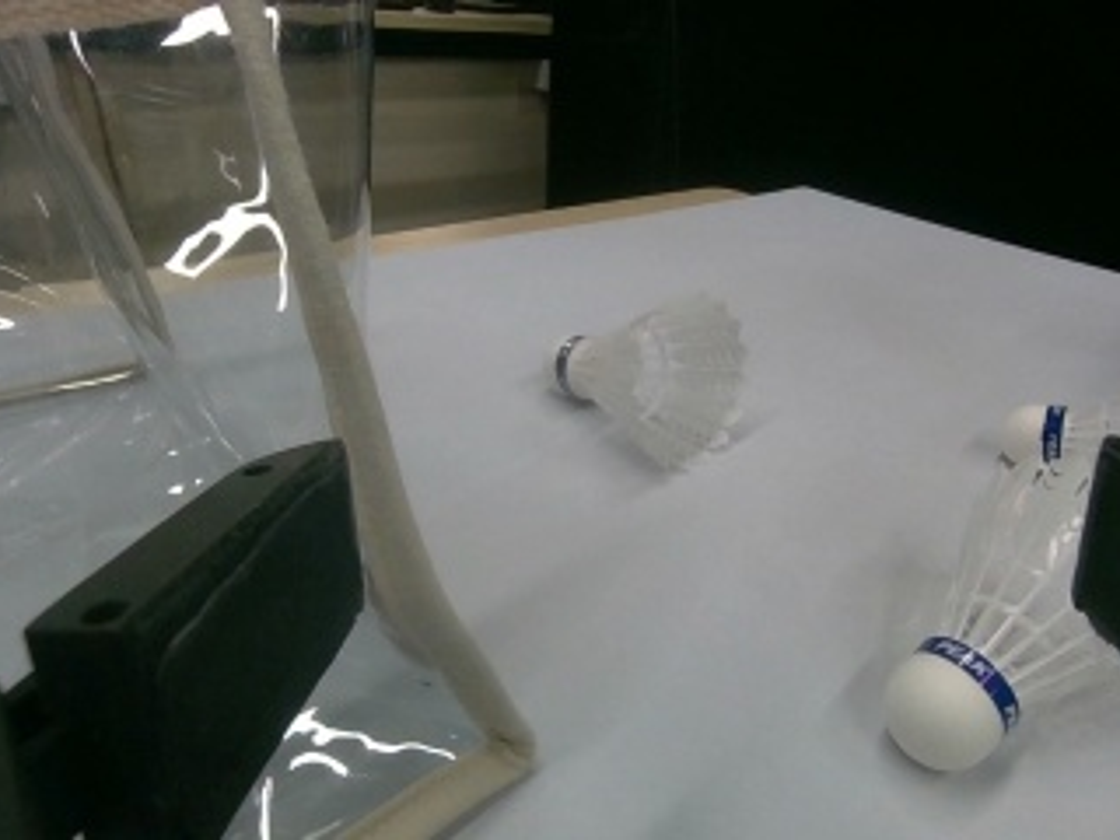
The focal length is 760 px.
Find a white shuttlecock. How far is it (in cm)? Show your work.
Pixel: (659, 372)
Endpoints: (635, 319), (684, 461)
Span in the image = √((684 − 635)² + (461 − 319)²) = 150 px
Physical span ≈ 5.6 cm
Distance from the camera = focal length × physical span / span in the image = 760 × 5.6 / 150 = 28.4 cm
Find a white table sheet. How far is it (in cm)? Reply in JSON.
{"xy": [694, 603], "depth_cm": 22.0}
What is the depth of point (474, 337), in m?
0.365
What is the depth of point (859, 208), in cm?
66.7
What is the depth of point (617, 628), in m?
0.209
